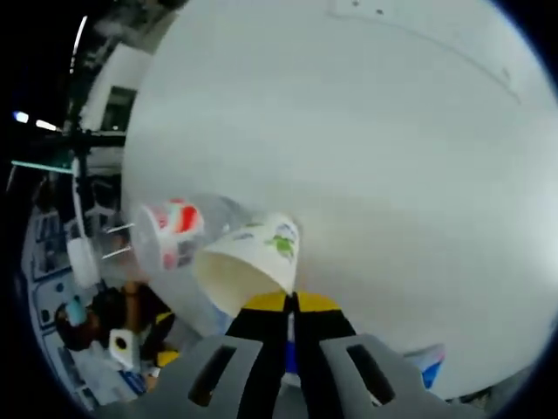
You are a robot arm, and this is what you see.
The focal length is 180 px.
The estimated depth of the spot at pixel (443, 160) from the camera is 122 millimetres.
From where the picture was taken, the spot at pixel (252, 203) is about 195 millimetres away.
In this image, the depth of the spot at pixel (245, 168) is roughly 192 millimetres.
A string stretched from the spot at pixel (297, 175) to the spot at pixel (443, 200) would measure 145 millimetres.
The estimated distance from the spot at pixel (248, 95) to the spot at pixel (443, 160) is 214 millimetres.
